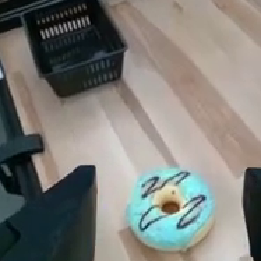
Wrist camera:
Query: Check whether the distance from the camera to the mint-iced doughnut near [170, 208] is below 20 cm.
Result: nope
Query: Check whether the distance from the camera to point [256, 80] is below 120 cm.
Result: yep
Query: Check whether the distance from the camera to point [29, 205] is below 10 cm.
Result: yep
